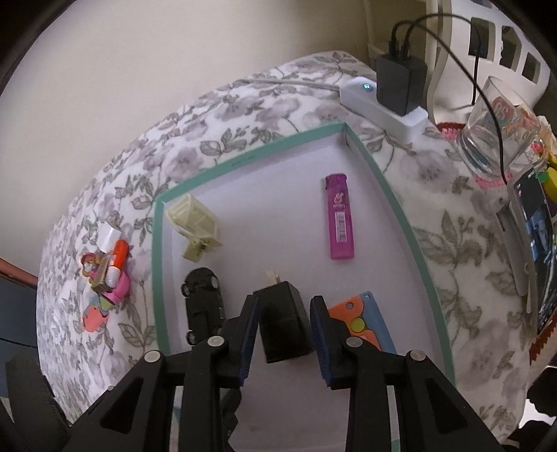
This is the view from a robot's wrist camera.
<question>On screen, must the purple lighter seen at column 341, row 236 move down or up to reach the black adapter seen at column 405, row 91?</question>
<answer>up</answer>
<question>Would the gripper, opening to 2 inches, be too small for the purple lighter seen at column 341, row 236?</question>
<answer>No</answer>
